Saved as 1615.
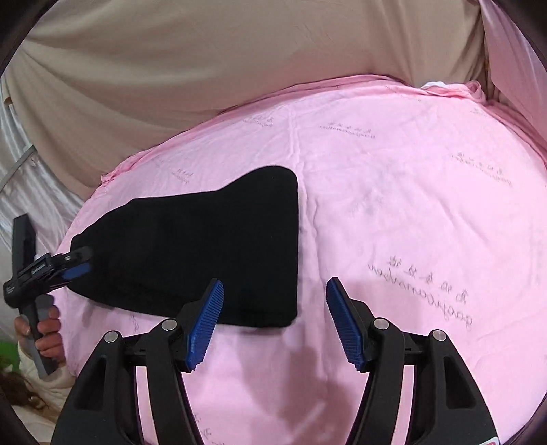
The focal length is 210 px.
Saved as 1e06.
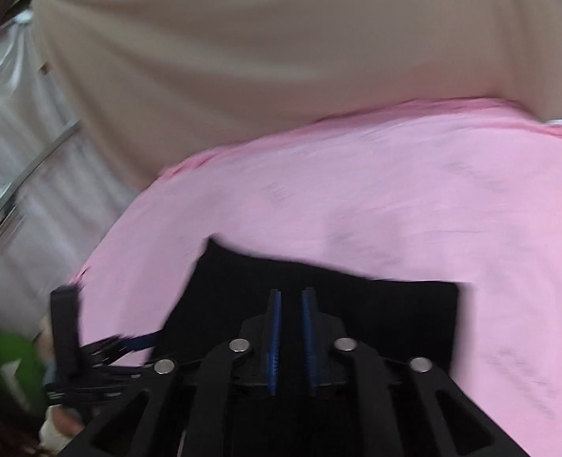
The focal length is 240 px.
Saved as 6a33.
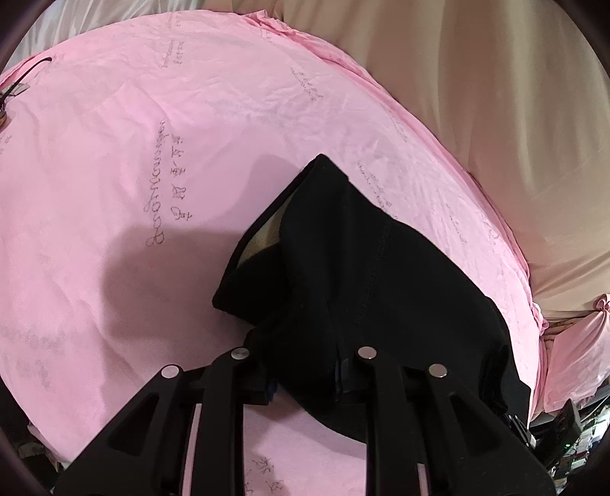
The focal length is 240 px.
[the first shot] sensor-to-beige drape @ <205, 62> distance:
34.4 centimetres
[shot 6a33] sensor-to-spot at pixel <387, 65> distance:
34.7 centimetres
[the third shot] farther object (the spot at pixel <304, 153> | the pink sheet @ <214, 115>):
the spot at pixel <304, 153>
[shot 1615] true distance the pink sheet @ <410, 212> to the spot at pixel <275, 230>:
14.4 centimetres
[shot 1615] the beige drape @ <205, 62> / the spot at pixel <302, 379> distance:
56.9 centimetres
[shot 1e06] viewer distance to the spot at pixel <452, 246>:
22.6 centimetres
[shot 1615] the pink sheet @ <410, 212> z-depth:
18.6 centimetres
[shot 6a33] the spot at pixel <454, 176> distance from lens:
43.3 centimetres
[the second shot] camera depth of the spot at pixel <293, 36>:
33.9 centimetres
